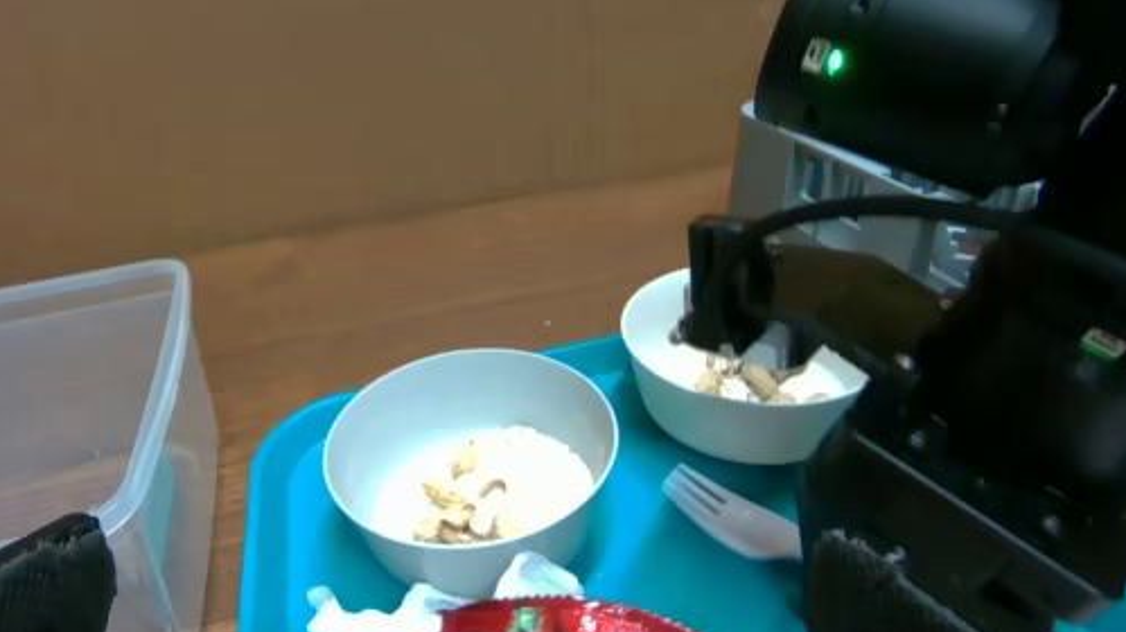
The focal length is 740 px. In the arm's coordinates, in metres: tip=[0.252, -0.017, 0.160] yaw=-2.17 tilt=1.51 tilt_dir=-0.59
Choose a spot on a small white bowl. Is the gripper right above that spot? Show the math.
Small white bowl: pixel (463, 393)
Going straight down, the gripper lands: below the image
Error right in the image ≈ -0.014 m
Error up in the image ≈ 0.221 m
Image right, in the arm's axes = (cos(yaw), sin(yaw)) = (cos(-2.17), sin(-2.17)) = (-0.564, -0.826)
Image up, in the arm's axes = (-sin(yaw), cos(yaw)) = (0.826, -0.564)
Move = error right × image right + error up × image up = -0.014 × (-0.564, -0.826) + 0.221 × (0.826, -0.564) = (0.190, -0.113) m
Target = tip + move = (0.252, -0.017) + (0.190, -0.113) = (0.442, -0.130) m
Distance to move = √(0.190² + (-0.113)²) = 0.221 m
Lined up (within 0.02 m)? 0.221 ≥ 0.02, so no
